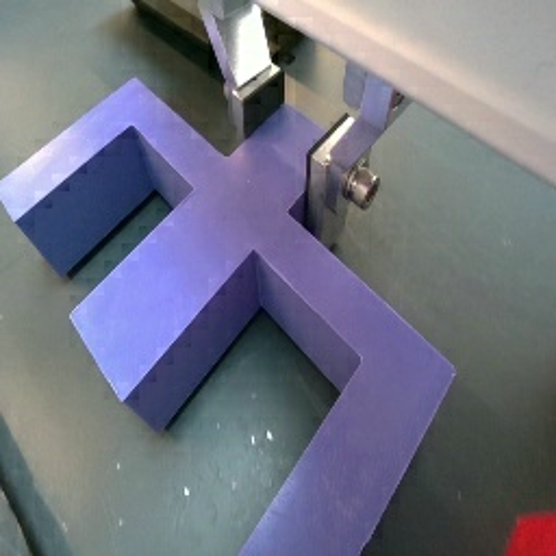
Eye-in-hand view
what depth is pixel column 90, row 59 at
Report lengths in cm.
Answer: 22.0 cm.
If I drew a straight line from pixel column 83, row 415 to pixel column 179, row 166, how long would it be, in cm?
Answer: 8.3 cm.
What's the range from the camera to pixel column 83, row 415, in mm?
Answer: 128 mm.
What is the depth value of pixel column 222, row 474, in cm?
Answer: 11.7 cm.
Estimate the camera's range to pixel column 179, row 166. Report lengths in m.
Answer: 0.142 m.
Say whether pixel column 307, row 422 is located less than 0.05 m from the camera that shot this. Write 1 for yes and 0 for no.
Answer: 0
